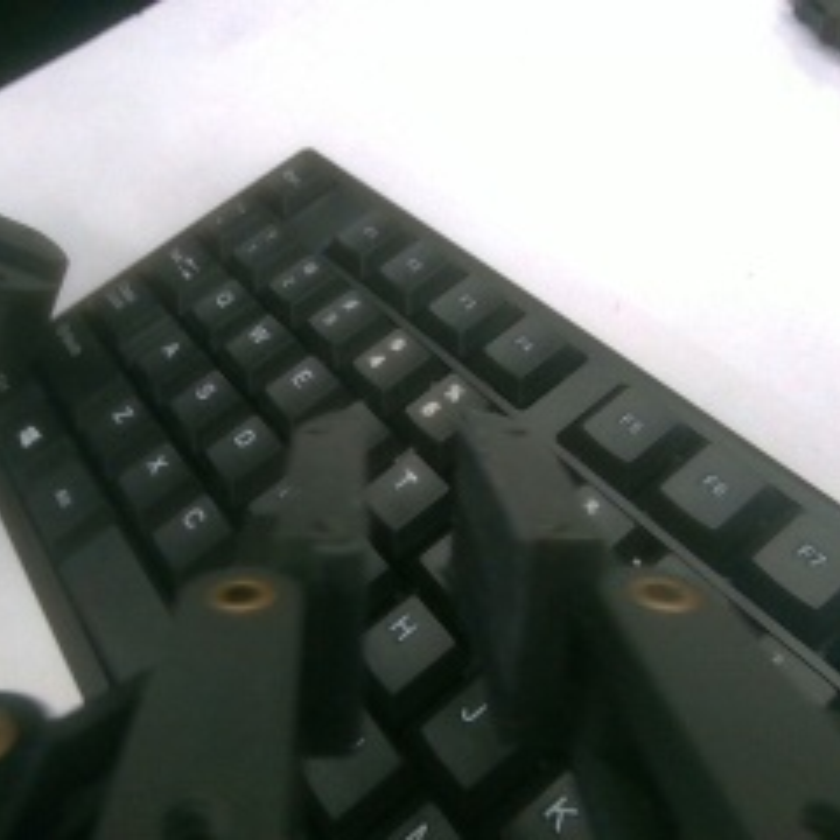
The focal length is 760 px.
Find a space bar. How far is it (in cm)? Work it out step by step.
Position in the image: (113, 593)
Opposite edges: (82, 622), (151, 588)
Apparent size = sqrt((151 - 82)^2 + (622 - 588)^2) = 77 px
Physical size: about 1.6 cm
Depth = focal length * physical size / apparent size = 760 * 1.6 / 77 = 15.8 cm
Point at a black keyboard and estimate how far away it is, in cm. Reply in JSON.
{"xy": [309, 306], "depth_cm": 18.6}
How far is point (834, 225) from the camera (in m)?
0.191
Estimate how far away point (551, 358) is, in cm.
15.8
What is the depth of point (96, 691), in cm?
14.3
